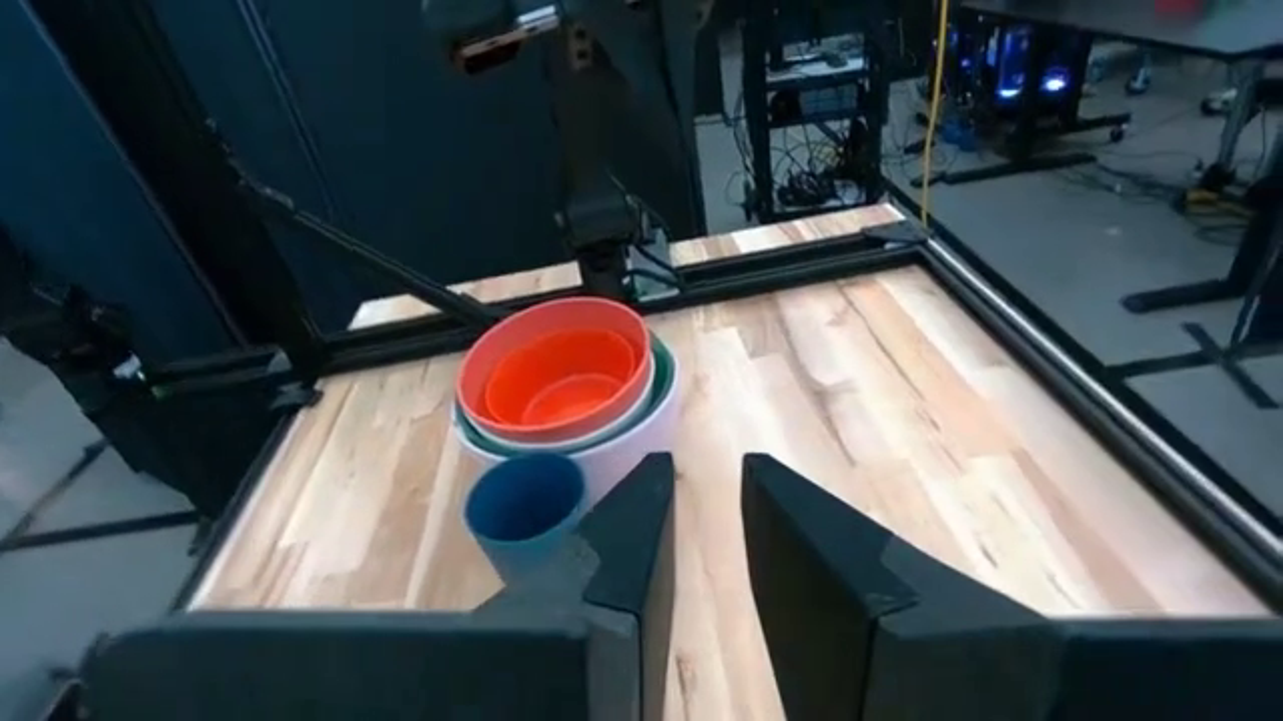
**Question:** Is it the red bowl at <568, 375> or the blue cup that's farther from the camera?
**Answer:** red bowl

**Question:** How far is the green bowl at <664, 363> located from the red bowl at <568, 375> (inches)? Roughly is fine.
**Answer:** 4

